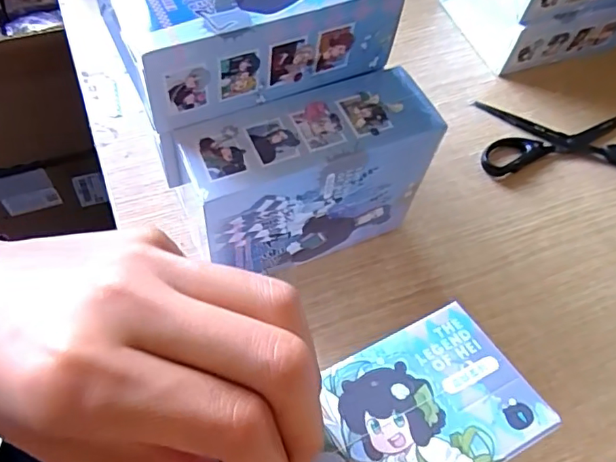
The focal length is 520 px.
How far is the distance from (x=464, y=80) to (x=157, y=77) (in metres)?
0.333

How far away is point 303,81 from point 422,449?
0.206 m

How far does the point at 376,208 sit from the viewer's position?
0.352 metres

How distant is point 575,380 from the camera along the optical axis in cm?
35.7

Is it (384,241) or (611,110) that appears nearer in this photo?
(384,241)

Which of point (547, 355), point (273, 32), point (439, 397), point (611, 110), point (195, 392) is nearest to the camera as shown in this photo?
point (195, 392)

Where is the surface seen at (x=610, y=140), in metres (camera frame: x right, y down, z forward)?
(0.259, -0.079, 0.465)

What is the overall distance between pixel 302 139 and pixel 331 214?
60 mm

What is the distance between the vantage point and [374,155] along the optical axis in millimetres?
296

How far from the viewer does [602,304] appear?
15.20 inches

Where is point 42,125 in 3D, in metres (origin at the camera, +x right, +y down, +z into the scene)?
(-0.315, -0.125, 0.595)

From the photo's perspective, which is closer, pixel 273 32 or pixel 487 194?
pixel 273 32

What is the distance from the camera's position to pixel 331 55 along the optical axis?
294mm

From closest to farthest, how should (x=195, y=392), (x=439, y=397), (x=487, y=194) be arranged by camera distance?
(x=195, y=392) → (x=439, y=397) → (x=487, y=194)

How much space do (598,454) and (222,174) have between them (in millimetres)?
281

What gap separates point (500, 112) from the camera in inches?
18.65

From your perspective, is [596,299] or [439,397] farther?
[596,299]

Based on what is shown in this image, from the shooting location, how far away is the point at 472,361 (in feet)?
0.645

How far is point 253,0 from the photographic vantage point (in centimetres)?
26.2

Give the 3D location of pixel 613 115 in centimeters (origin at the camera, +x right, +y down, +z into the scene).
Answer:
(27.0, -10.3, 48.1)

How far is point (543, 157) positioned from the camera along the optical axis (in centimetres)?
44.8

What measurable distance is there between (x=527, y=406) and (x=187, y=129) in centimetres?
21.2

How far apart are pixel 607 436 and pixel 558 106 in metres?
0.285
